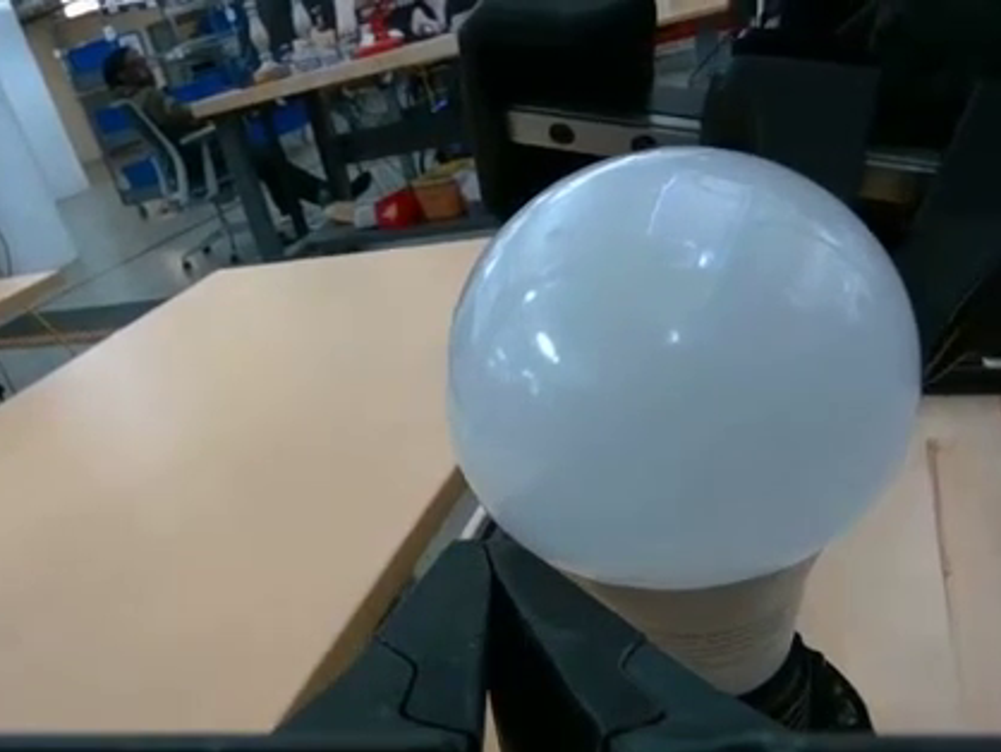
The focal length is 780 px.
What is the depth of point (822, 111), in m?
0.139
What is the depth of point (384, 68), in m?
2.272
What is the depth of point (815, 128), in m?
0.140
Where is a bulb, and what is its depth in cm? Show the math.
Position in the image: (686, 372)
Edge pixels: (451, 370), (918, 370)
Size in pixels = 918 - 451 = 467 px
Physical size: about 7.0 cm
Distance = focal length * physical size / size in pixels = 780 * 7.0 / 467 = 11.7 cm
